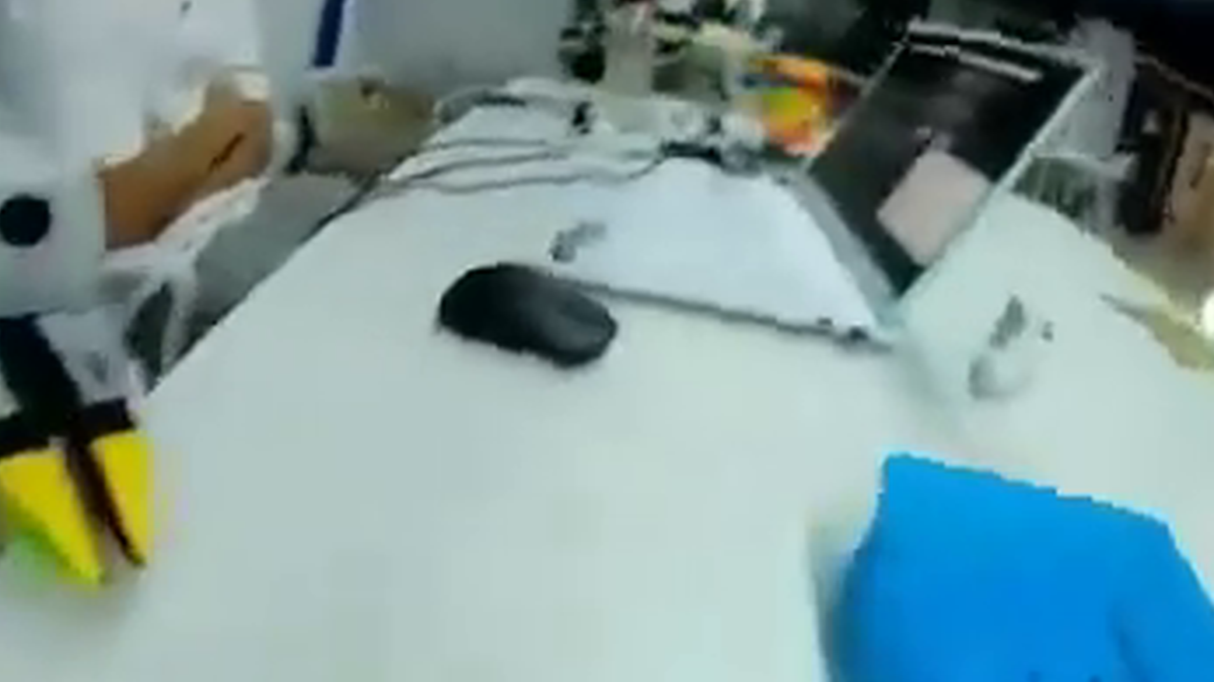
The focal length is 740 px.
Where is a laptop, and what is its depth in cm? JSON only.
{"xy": [820, 246], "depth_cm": 57.4}
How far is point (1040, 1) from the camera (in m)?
3.238
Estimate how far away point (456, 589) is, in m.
0.257
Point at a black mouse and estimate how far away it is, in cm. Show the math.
Pixel: (509, 306)
Endpoints: (448, 287), (612, 335)
Size in the image = √((612 − 448)² + (335 − 287)²) = 171 px
True size ≈ 9.4 cm
Distance from the camera = focal length × true size ÷ size in the image = 740 × 9.4 ÷ 171 = 40.7 cm
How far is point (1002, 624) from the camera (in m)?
0.257
